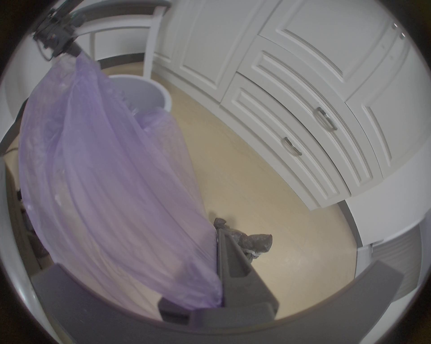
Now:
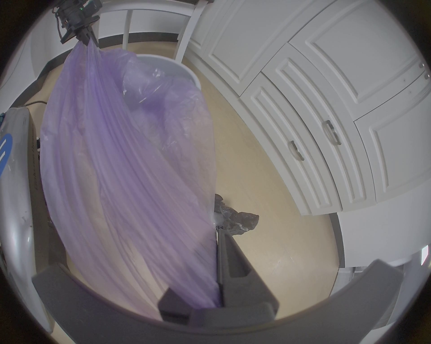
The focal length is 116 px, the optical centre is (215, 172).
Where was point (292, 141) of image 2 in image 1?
[285, 137]
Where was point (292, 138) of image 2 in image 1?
[284, 134]
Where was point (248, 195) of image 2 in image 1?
[252, 207]
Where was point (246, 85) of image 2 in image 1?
[224, 89]
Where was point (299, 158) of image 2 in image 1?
[296, 153]
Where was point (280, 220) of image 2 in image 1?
[291, 222]
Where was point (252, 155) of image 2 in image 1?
[247, 162]
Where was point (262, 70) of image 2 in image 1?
[238, 70]
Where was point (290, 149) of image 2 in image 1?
[285, 146]
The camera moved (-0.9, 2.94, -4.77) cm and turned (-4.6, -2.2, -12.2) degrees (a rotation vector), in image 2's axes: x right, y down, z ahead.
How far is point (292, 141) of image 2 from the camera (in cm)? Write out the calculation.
Match in image 1: (285, 137)
Lens distortion: too large to triangulate
Depth ≈ 47.5 cm
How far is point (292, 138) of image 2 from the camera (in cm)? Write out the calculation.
Match in image 1: (284, 134)
Lens distortion: too large to triangulate
Depth ≈ 47.1 cm
